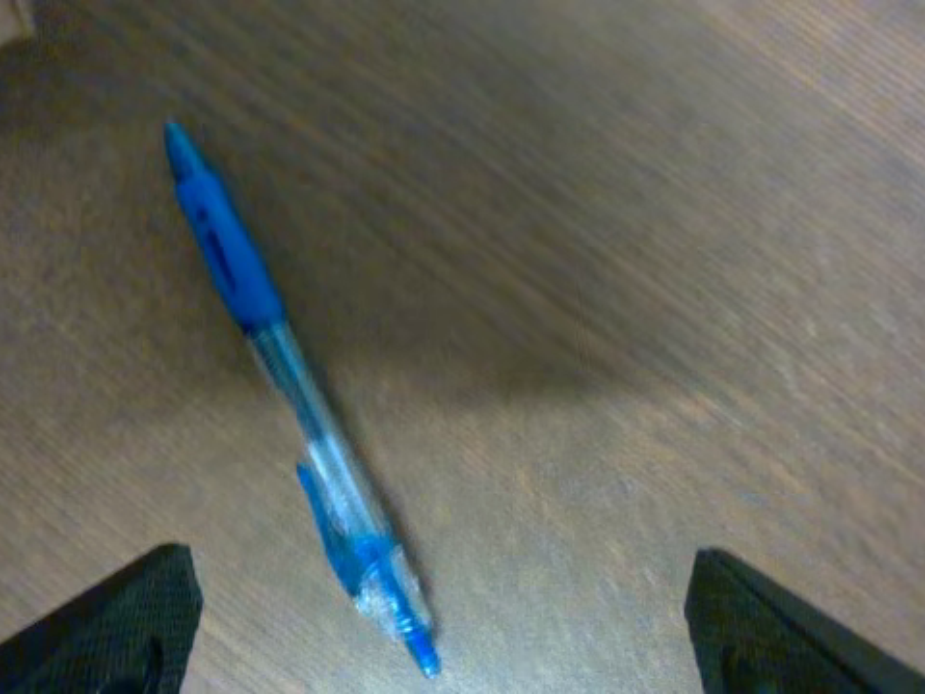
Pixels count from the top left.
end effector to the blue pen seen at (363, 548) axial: 0.039 m.
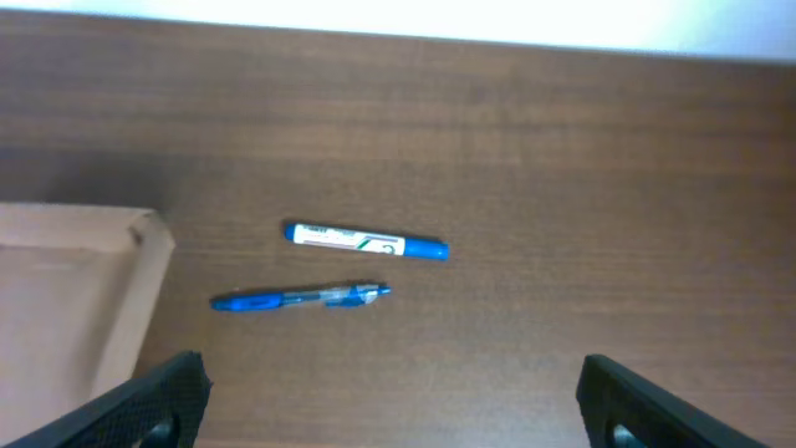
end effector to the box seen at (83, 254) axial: 0.164 m.
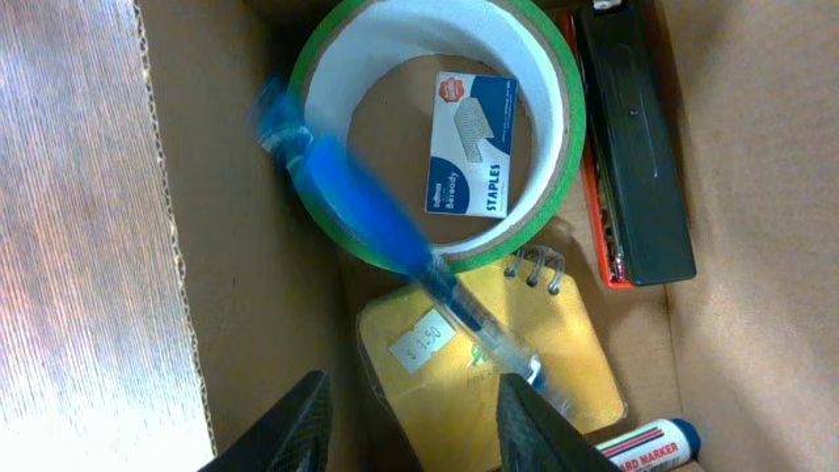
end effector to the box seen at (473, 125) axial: 0.089 m.
